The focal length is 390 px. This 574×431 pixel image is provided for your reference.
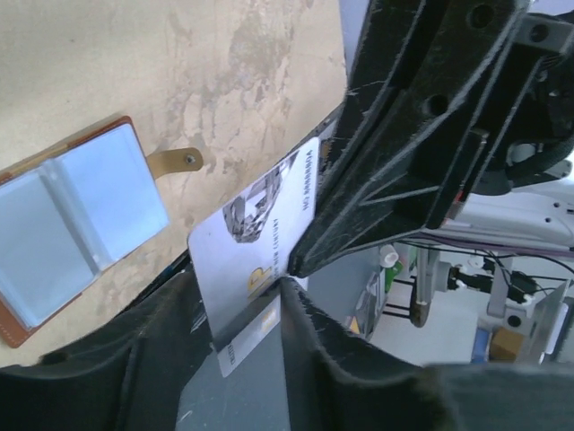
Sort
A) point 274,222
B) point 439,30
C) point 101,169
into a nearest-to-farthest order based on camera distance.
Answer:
1. point 274,222
2. point 439,30
3. point 101,169

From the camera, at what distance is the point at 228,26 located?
402 millimetres

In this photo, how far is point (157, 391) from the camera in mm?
84

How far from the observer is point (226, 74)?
0.41 m

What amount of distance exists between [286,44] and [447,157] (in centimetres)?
39.7

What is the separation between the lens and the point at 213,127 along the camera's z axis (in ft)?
1.31

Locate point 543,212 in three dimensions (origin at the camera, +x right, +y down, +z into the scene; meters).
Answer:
(0.273, -0.003, 0.430)

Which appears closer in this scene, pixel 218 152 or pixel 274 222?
pixel 274 222

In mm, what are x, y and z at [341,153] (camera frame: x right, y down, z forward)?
(21, -24, 152)

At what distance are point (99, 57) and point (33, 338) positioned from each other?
0.693ft

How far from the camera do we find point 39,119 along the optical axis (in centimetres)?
24.5

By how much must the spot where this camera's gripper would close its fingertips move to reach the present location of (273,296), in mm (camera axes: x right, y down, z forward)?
(15, 7, 6)

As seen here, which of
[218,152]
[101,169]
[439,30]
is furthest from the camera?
[218,152]

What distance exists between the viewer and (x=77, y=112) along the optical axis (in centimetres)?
26.8

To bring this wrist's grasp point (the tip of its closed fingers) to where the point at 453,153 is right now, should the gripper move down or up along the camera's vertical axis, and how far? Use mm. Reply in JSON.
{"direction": "up", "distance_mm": 52}

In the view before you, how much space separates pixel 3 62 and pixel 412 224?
0.841ft

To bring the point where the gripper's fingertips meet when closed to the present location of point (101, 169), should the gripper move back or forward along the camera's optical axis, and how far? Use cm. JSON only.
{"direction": "forward", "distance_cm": 13.2}

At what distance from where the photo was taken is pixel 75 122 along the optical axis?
10.53 inches

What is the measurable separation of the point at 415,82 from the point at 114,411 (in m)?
0.14

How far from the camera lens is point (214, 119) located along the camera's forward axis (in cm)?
40.1

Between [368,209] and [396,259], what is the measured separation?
837 mm

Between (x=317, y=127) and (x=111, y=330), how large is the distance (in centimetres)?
56.0

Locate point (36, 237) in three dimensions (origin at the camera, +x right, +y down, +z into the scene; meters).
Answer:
(-0.167, 0.015, 0.242)

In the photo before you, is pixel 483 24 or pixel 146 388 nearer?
pixel 146 388

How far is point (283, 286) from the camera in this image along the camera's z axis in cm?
12.9

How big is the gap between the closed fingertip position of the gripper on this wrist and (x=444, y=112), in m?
0.10

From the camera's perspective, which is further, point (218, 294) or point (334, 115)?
point (334, 115)
